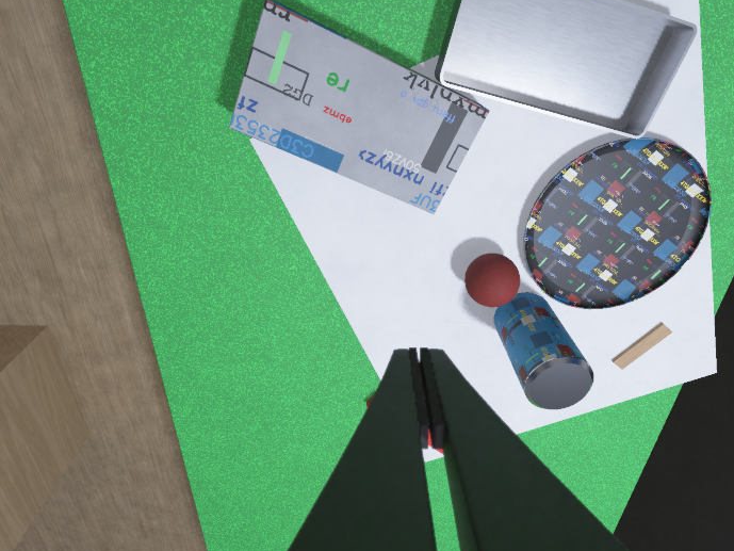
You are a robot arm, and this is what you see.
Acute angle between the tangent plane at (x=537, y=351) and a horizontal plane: 90 deg
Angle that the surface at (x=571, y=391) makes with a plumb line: 90 deg
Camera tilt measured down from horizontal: 61 deg
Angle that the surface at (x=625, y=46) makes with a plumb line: 90 deg
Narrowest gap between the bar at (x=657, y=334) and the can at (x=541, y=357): 4.5 in
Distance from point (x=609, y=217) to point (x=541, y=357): 6.7 in
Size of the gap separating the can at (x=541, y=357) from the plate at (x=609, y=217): 0.3 in
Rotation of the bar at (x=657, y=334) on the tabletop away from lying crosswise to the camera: 51 deg
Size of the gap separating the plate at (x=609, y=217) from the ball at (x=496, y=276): 0.6 in
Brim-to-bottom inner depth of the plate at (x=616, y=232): 0.4 in
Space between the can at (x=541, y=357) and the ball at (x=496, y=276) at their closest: 0.8 in
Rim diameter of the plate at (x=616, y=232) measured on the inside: 7.5 in
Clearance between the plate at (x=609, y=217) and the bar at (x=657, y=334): 2.5 in
